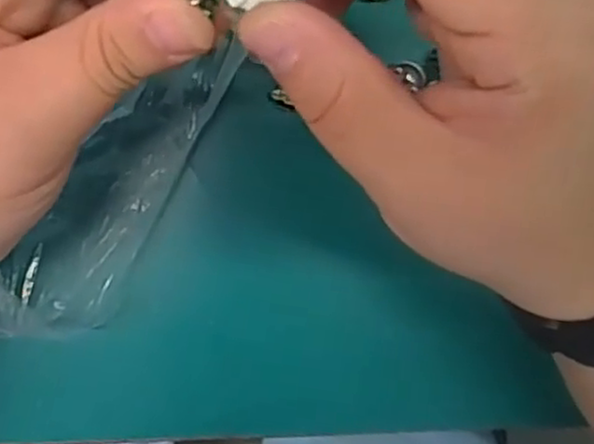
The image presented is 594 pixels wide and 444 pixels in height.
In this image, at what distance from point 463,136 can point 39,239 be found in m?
0.173

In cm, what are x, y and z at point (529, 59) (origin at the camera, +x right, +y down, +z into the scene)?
(4.6, -3.2, 14.0)

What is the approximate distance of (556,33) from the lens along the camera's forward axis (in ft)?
0.453

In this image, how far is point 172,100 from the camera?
0.872 feet

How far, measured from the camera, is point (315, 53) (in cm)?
15.1

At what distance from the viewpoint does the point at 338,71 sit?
0.499 feet

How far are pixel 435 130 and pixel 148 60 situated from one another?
68 millimetres

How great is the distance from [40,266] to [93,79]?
12.3 centimetres

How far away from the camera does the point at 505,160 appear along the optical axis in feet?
0.519

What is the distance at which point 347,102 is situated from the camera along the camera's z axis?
6.13 inches

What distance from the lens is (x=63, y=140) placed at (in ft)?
0.546

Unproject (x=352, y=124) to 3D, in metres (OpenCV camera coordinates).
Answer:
(0.012, -0.022, 0.159)

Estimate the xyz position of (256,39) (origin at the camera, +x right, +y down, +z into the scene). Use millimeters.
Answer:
(-9, -40, 153)

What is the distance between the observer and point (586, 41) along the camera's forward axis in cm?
14.0

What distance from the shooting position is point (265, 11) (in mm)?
150
